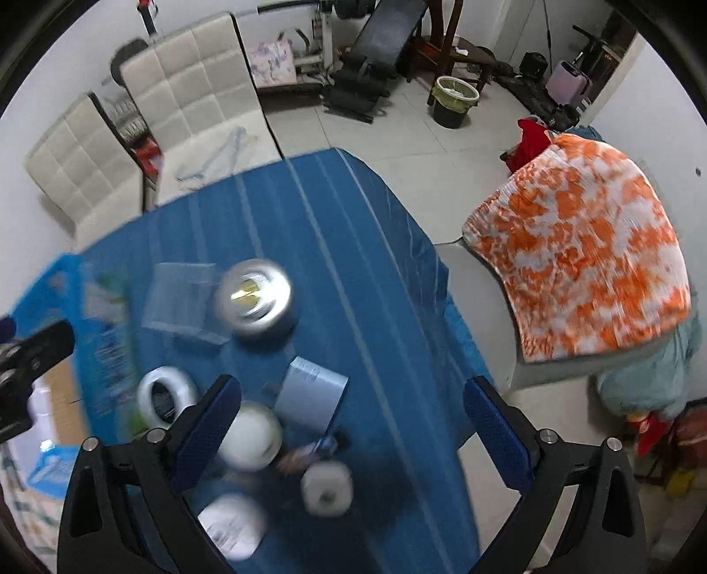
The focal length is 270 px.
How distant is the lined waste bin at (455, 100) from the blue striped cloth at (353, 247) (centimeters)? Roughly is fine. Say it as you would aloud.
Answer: one hundred fifty-one centimetres
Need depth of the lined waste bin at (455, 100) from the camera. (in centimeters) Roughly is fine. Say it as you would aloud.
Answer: one hundred seventeen centimetres
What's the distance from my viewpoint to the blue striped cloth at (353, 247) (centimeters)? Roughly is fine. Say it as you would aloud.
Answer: thirty-one centimetres
